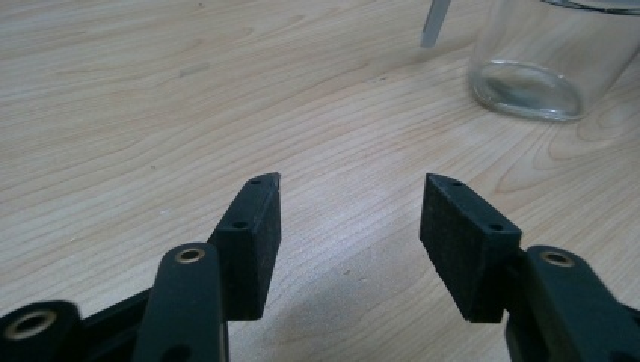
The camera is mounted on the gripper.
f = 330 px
<question>Say the depth of the surface at (200,326).
(A) 5.1 cm
(B) 7.7 cm</question>
<answer>A</answer>
<question>Using depth, how far is the surface at (479,302) from the surface at (156,297)?
(A) 6.9 cm
(B) 3.5 cm</question>
<answer>A</answer>
<question>How far does the camera sit from the surface at (236,267)?
(A) 7.7 cm
(B) 28.0 cm
(C) 53.5 cm
(D) 14.6 cm</question>
<answer>A</answer>
<question>In this photo, does the surface at (181,272) lie less than 10 cm from the point the shot was taken from?
(A) No
(B) Yes</question>
<answer>B</answer>
<question>How far into the scene is the surface at (494,282), counting from the camera?
(A) 7.5 cm
(B) 2.1 cm
(C) 4.0 cm</question>
<answer>A</answer>
